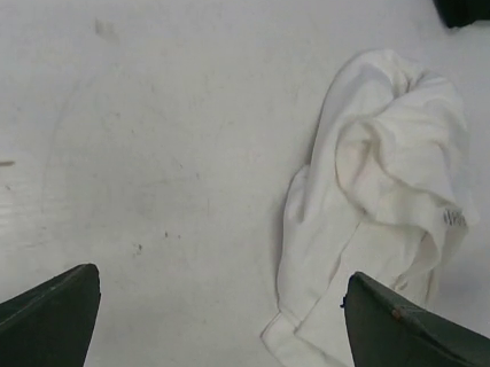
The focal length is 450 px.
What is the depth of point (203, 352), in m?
0.376
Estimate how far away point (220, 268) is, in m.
0.388
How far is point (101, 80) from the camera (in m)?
0.345
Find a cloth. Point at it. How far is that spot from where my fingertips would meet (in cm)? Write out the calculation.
Where the fingertips would meet: at (219, 278), depth ≈ 14.9 cm
Cloth: at (379, 207), depth ≈ 41.7 cm
Ahead = object depth - fingertip depth = 41.7 - 14.9 = 26.8 cm
Right of the fingertips ≈ 13.8 cm
Down from the fingertips ≈ -3.5 cm
Straight-line distance = √(ahead² + right² + down²) = √(26.8² + 13.8² + (-3.5)²) = 30.3 cm
